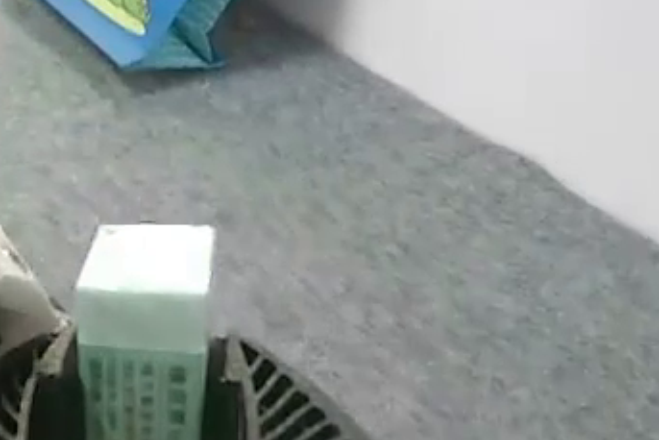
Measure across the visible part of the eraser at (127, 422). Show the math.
Physical span ≈ 1.6 cm
Edge pixels: (86, 421), (199, 426)
Span in the image = sqrt((199 - 86)^2 + (426 - 421)^2) = 113 px
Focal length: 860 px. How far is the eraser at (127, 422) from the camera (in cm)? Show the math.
Depth = focal length * physical span / span in the image = 860 * 1.6 / 113 = 12.2 cm
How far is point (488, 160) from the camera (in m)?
0.529
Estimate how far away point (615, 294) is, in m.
0.444
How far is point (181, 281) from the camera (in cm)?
11.0
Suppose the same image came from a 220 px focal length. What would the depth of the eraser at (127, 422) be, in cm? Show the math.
Depth = focal length * physical span / span in the image = 220 * 1.6 / 113 = 3.1 cm
